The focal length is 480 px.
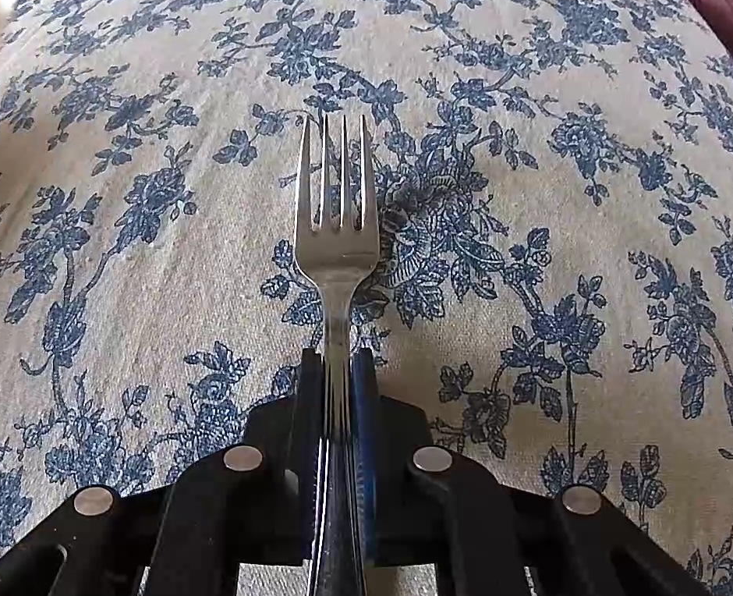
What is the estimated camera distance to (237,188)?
0.537ft

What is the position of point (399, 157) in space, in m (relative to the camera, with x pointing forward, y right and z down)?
(0.173, 0.013, -0.052)

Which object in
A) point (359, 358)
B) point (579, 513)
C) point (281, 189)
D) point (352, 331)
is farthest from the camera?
point (281, 189)

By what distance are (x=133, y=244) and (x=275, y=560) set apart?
121mm

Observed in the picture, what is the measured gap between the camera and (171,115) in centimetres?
18.1

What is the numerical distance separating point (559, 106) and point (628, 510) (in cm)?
16.5

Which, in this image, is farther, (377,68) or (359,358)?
(377,68)

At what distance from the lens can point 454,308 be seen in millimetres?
145

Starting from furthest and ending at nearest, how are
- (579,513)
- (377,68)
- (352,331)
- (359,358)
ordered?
(377,68) > (352,331) > (359,358) > (579,513)

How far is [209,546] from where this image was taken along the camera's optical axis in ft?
0.202

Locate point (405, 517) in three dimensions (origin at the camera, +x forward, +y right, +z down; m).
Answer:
(0.075, 0.007, 0.037)

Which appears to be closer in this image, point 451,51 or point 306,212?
point 306,212

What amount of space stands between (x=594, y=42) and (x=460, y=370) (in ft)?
0.693

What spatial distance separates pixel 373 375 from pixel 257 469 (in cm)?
4.0

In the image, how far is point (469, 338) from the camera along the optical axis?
5.51 inches

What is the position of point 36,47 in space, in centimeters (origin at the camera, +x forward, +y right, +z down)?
(21.5, -20.4, -15.0)

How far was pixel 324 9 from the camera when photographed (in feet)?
0.732

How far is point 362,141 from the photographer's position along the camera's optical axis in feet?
0.545

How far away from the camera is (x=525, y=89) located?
0.194 meters

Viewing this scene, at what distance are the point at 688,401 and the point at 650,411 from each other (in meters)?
0.017

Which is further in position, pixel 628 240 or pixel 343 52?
pixel 343 52

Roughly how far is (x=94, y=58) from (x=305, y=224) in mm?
171

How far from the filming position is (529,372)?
0.135m
